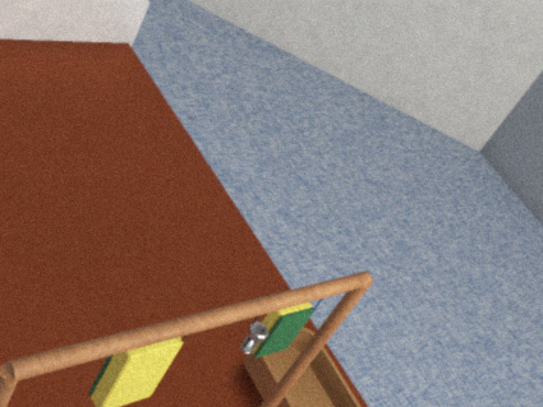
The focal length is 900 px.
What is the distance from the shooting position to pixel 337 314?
1.233 meters

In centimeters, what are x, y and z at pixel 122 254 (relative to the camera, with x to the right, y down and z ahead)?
(-27.8, 9.6, 168.8)

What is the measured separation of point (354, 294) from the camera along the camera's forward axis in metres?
1.205

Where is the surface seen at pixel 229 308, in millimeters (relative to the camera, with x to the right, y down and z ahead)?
(-48, 121, 1036)

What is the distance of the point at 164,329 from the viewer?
0.972 metres

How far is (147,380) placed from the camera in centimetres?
105.3

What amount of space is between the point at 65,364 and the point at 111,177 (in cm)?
96.1

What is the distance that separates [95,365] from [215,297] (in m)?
0.304

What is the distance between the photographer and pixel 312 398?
1.632m

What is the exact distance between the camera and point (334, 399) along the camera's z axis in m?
1.640

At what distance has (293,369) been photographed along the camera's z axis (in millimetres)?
1316

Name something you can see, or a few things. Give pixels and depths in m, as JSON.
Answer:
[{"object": "sponge", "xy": [282, 328], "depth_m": 1.169}, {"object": "bin", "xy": [312, 402], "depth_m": 1.625}]

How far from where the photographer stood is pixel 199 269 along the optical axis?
1.748 m
